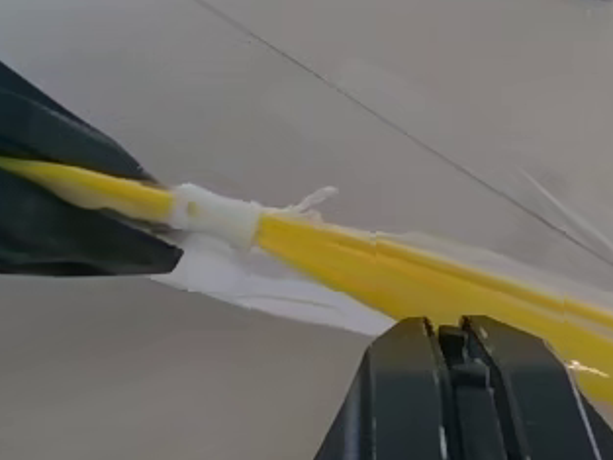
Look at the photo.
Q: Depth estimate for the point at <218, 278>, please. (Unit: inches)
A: That's 5.4in.
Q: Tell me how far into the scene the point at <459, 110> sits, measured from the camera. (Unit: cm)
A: I'd estimate 31.7cm.
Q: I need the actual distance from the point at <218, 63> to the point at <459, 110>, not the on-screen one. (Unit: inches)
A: About 4.0in apart.
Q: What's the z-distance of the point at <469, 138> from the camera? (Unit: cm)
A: The depth is 30.4cm.
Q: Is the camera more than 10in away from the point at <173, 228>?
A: no
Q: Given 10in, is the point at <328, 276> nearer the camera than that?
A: yes
